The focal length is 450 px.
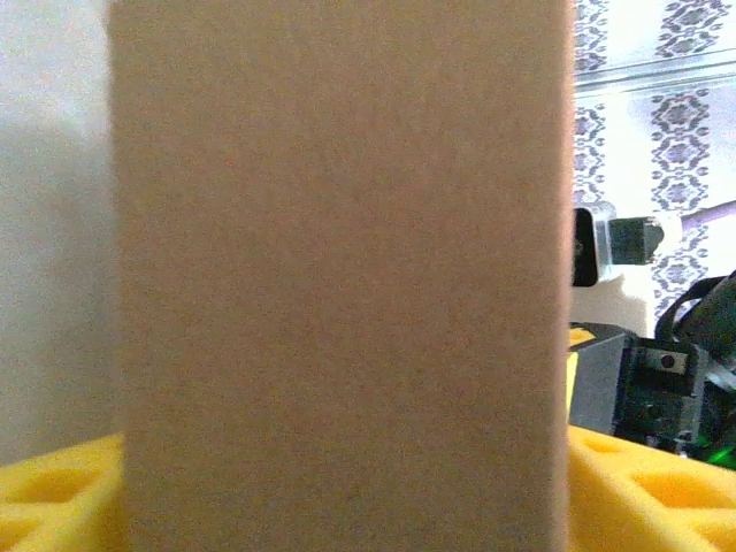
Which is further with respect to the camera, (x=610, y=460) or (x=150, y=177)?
(x=610, y=460)

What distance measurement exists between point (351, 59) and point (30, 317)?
7.3 centimetres

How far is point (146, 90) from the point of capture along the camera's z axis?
0.165 ft

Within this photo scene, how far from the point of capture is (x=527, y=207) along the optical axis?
0.050m

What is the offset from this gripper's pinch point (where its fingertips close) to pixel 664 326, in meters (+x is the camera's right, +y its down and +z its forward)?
(0.182, -0.007, 0.175)

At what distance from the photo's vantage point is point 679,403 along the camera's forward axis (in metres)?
0.191

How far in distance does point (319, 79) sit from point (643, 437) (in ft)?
0.715

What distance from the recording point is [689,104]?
0.664m

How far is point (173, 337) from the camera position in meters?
0.053

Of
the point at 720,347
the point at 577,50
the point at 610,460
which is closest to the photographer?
the point at 610,460

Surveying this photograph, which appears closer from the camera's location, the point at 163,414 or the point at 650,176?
the point at 163,414

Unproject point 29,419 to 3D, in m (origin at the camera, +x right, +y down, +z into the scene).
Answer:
(-0.059, 0.025, 0.080)

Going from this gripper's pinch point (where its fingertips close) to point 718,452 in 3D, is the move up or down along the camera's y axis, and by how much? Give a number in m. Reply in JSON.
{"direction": "down", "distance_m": 0.065}

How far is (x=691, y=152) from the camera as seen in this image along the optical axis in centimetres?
65.5

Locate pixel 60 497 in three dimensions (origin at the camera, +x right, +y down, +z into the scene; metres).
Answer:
(-0.047, 0.034, 0.071)

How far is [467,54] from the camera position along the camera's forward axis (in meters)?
0.049

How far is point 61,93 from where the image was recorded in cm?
8.4

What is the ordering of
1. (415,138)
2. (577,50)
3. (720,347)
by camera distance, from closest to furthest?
(415,138)
(720,347)
(577,50)

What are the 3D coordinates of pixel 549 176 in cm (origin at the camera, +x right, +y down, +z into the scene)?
(2.1, -1.1, 5.0)

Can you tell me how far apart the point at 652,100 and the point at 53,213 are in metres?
0.830

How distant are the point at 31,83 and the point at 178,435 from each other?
0.070 metres

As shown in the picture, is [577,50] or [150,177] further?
[577,50]

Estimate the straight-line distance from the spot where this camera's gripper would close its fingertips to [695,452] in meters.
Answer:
0.262

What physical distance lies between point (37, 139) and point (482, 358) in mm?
85

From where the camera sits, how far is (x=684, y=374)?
0.646 ft

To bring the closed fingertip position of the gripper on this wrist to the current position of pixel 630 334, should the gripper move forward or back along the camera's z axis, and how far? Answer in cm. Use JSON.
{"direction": "forward", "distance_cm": 10.3}

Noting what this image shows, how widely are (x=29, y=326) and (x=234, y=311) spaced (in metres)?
0.052
